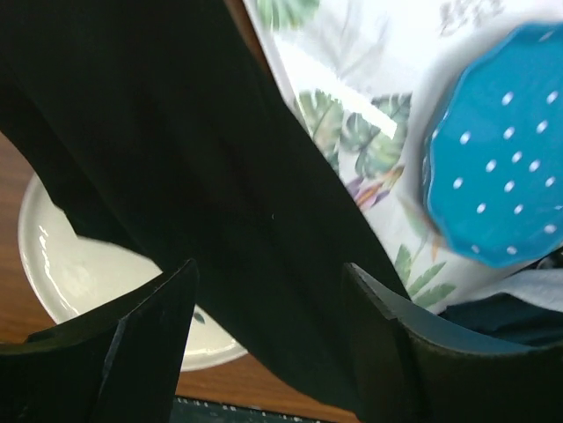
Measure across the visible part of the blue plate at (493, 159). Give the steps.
Actual size ≈ 17.8 cm
Opposite edges: (492, 48), (492, 266)
Apparent size = 266 − 48 = 218 px
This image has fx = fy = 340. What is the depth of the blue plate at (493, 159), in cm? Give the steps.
Distance from the camera = focal length × actual size / apparent size = 340 × 17.8 / 218 = 27.8 cm
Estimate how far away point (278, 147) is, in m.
0.241
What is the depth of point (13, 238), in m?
0.232
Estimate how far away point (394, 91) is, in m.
0.258
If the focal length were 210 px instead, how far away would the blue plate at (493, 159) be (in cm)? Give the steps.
Distance from the camera = focal length × actual size / apparent size = 210 × 17.8 / 218 = 17.1 cm
